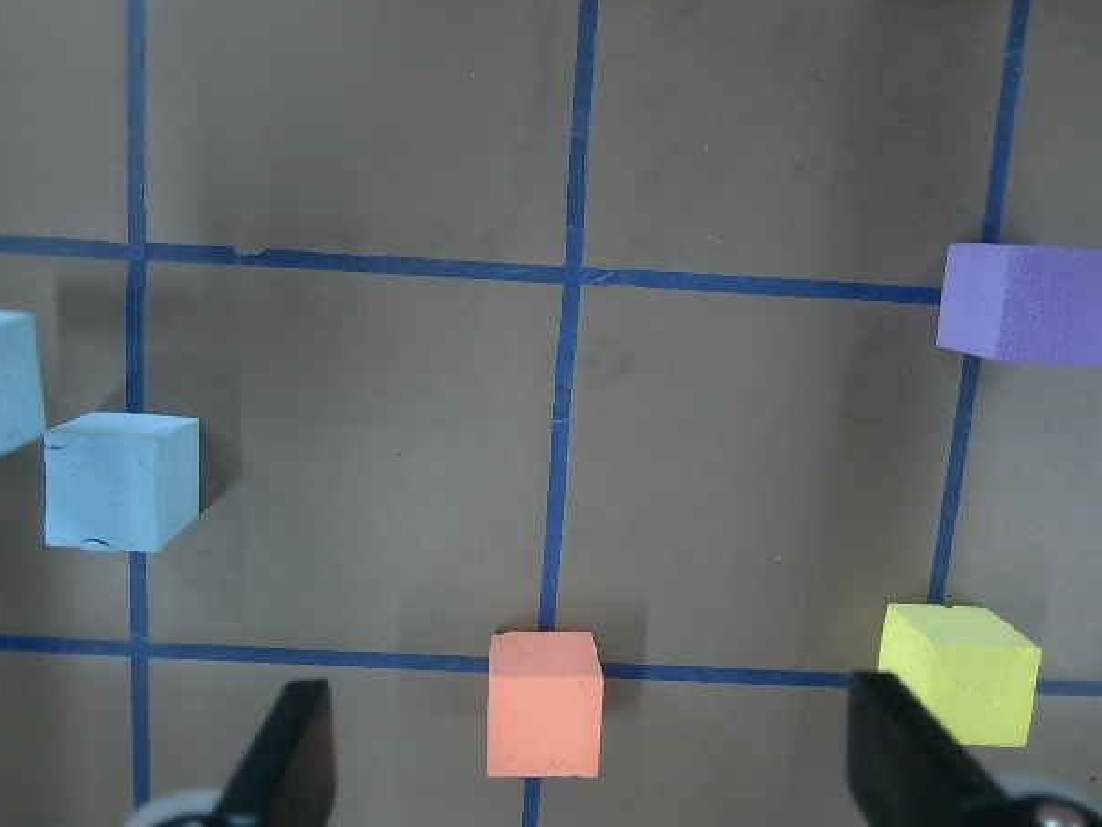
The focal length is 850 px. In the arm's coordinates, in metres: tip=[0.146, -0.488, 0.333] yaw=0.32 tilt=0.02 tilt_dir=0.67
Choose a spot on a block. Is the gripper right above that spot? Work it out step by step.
Block: at (544, 722)
Where the gripper would land: (531, 428)
Error right in the image ≈ 0.002 m
Error up in the image ≈ -0.155 m
Image right, in the arm's axes = (cos(yaw), sin(yaw)) = (cos(0.32), sin(0.32)) = (0.949, 0.315)
Image up, in the arm's axes = (-sin(yaw), cos(yaw)) = (-0.315, 0.949)
Move = error right × image right + error up × image up = 0.002 × (0.949, 0.315) + (-0.155) × (-0.315, 0.949) = (0.051, -0.146) m
New position = tip + move = (0.146, -0.488) + (0.051, -0.146) = (0.197, -0.634) m
Distance to move = √(0.051² + (-0.146)²) = 0.155 m
Lined up (within 0.02 m)? 0.155 ≥ 0.02, so no
